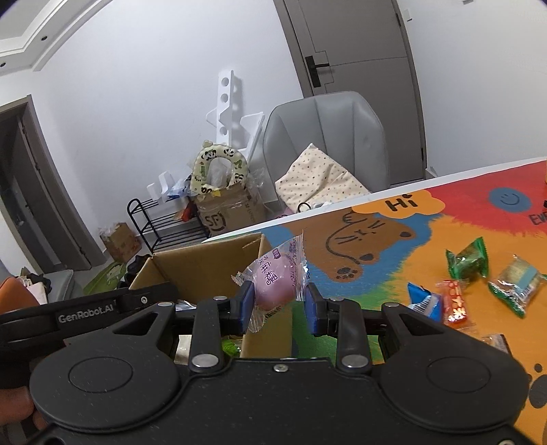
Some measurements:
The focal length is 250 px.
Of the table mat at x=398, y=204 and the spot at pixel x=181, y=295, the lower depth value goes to the spot at pixel x=181, y=295.
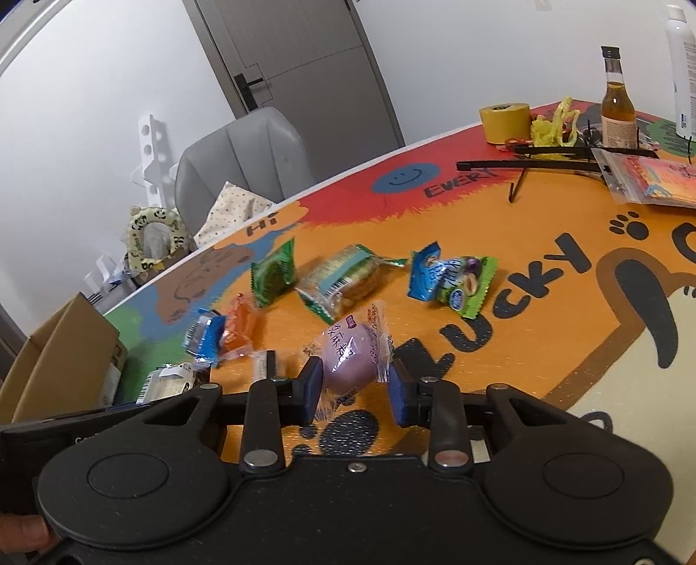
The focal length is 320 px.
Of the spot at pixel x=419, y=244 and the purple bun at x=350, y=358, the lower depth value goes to the purple bun at x=350, y=358.
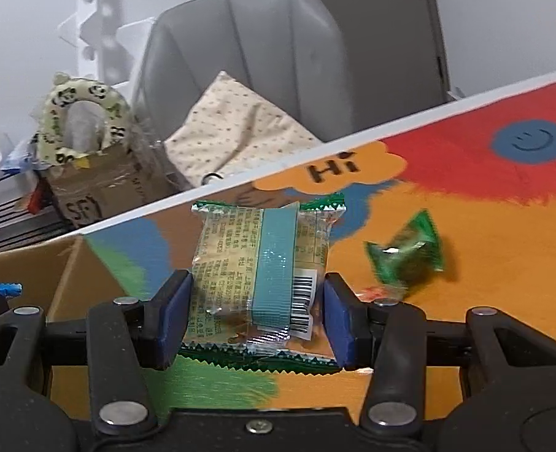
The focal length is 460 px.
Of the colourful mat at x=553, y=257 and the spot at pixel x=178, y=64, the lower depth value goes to the colourful mat at x=553, y=257.
